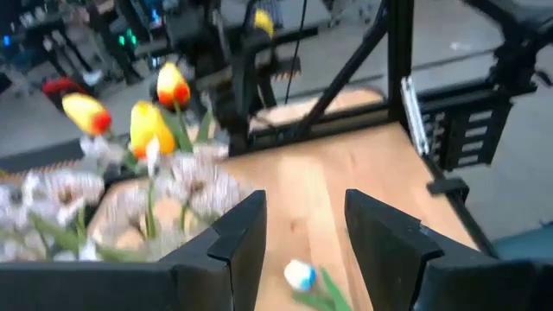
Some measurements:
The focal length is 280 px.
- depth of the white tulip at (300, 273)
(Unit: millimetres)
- The distance from the camera to the white tulip at (300, 273) is 401 millimetres.
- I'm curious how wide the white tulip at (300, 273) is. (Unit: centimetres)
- The white tulip at (300, 273) is approximately 4.6 centimetres in width.
